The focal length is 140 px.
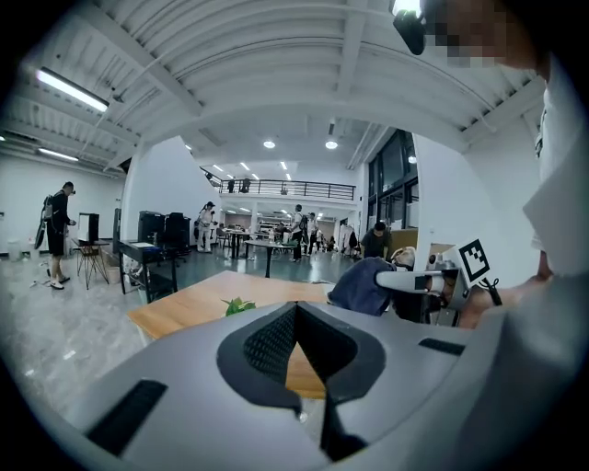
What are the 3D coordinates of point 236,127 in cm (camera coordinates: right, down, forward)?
(-270.4, -499.1, 522.1)

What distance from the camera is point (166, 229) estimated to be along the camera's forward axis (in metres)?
2.578

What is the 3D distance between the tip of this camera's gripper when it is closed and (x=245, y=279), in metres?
1.293

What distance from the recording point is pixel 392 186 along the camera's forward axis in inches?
149.20

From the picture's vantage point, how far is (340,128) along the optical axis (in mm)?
4676

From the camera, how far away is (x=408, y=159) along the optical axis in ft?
10.316

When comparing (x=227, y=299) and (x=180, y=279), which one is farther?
(x=180, y=279)

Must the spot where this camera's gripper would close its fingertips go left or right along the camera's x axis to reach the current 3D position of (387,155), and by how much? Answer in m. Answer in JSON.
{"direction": "right", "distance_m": 3.458}

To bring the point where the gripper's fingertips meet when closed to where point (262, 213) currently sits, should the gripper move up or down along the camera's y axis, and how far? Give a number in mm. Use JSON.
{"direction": "up", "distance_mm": 1210}

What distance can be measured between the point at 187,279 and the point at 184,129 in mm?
2516

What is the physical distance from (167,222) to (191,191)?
5.766ft

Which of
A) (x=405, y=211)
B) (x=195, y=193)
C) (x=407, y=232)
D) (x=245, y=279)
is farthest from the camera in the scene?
(x=195, y=193)

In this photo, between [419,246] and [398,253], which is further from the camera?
[398,253]

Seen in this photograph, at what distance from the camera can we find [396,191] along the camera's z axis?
3695 millimetres

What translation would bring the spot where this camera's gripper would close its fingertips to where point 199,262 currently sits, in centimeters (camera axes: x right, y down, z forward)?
(-234.2, 62.8, 284.5)

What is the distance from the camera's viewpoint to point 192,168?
3.744 m

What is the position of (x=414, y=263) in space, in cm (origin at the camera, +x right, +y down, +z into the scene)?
(248.5, 60.4, 234.4)

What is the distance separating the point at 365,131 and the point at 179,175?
6797 millimetres

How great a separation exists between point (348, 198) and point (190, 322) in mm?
7034

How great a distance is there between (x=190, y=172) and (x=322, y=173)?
5807 mm

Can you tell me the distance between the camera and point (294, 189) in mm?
6773

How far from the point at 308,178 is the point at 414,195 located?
4.878 m

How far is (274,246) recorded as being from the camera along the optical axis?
1934 millimetres

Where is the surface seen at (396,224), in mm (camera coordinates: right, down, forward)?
(3056, -325, 3669)

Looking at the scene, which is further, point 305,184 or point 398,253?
point 305,184

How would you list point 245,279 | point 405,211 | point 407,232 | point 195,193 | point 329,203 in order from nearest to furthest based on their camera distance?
point 245,279 → point 407,232 → point 405,211 → point 195,193 → point 329,203

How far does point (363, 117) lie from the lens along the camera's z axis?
1271 mm
